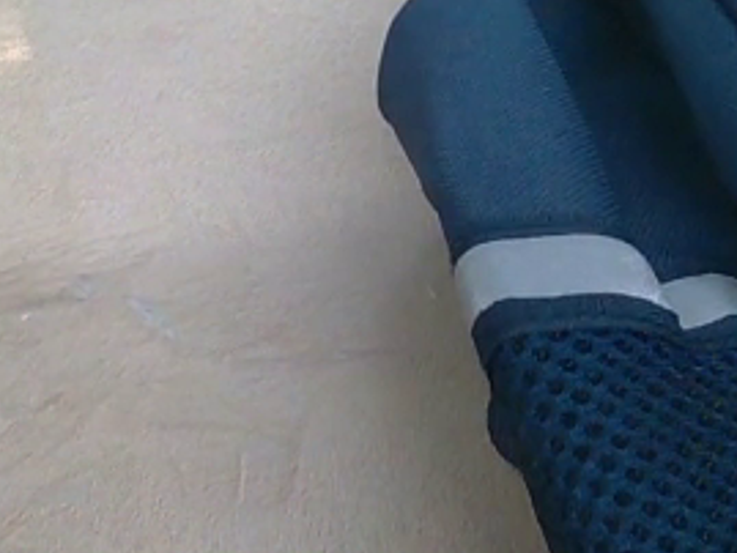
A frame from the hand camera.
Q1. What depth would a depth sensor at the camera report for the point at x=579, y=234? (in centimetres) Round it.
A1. 14

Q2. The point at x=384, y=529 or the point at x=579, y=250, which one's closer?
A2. point at x=579, y=250

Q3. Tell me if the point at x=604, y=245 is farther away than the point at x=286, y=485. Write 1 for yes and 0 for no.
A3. 0

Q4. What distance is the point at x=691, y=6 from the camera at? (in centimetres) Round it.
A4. 17

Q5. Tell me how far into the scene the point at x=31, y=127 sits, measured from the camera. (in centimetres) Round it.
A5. 25

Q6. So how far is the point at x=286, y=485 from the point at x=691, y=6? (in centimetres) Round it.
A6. 10

